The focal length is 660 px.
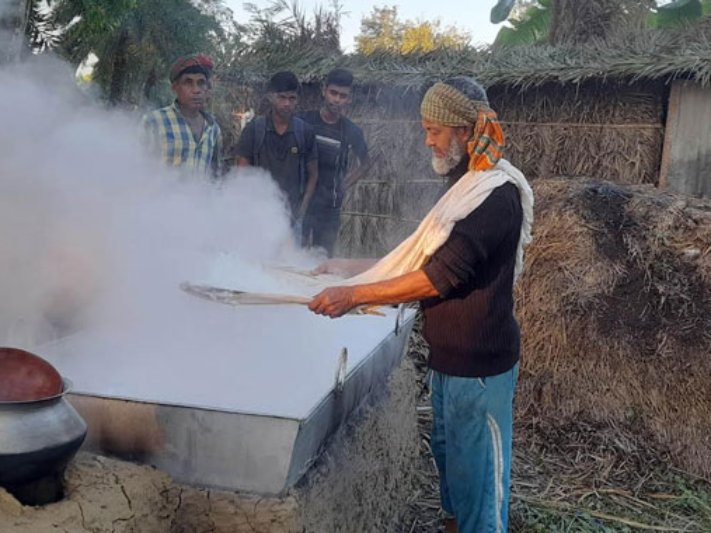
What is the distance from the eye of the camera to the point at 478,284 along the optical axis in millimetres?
2775

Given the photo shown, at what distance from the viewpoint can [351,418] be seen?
10.8 ft

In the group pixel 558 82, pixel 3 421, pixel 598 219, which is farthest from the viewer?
pixel 558 82

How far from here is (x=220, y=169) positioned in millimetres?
5316

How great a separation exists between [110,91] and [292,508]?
13.8 meters

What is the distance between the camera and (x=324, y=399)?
8.19ft

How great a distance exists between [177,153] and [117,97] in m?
10.5

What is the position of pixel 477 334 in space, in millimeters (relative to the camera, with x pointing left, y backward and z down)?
(-511, -2820, 286)

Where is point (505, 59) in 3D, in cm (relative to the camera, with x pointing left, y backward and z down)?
(-201, -905, -279)

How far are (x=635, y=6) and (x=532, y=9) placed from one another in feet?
12.1

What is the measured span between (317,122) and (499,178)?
150 inches

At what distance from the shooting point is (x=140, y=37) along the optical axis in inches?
593

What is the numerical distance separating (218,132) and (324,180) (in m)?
1.32

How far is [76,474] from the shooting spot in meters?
2.15

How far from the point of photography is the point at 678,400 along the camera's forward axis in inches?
203

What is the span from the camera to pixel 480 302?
2795mm

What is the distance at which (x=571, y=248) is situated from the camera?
5.81m

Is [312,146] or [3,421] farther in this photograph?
[312,146]

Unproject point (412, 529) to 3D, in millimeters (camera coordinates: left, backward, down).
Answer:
(-343, -4001, 1576)

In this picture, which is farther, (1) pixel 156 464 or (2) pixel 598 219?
(2) pixel 598 219

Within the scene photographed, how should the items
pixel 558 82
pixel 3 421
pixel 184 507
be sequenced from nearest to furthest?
pixel 3 421
pixel 184 507
pixel 558 82

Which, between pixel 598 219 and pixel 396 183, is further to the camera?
pixel 396 183

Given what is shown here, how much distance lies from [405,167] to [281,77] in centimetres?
433
